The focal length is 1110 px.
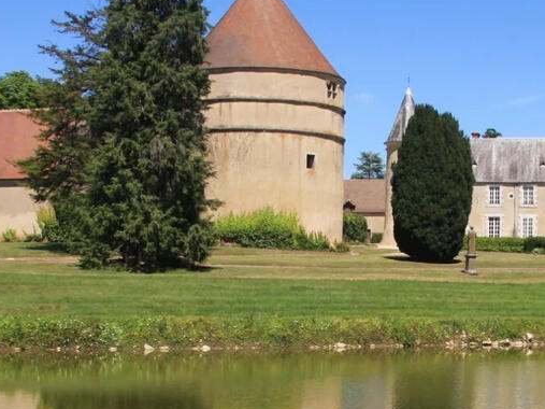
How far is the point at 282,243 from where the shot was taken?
132 feet

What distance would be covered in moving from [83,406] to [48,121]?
83.1 feet

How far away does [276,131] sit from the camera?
4082 centimetres

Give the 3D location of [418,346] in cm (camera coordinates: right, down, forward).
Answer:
(332, 320, 2490)

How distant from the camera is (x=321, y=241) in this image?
135 feet

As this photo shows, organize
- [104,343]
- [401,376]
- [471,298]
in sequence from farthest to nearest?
[471,298], [104,343], [401,376]

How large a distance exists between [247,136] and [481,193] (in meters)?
26.3

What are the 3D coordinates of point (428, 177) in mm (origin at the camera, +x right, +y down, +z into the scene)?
(5488, -966, 39001)

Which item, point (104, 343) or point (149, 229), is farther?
point (149, 229)

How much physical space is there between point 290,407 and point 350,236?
4064cm

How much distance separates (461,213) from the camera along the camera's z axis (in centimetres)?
3935

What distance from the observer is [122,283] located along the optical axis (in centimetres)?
2924

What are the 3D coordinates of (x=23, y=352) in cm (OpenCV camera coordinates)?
(-499, 298, 2256)

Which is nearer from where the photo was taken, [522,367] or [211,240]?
[522,367]

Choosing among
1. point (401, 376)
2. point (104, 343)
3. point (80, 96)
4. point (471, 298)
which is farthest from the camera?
point (80, 96)

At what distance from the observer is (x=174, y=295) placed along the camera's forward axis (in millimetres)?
27629

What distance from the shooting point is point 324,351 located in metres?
23.9

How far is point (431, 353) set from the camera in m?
23.9

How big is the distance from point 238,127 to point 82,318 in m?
17.7

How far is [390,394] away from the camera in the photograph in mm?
16995

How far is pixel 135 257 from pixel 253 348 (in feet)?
35.0

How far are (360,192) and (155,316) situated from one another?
50.6 m

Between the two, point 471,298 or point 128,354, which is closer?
point 128,354
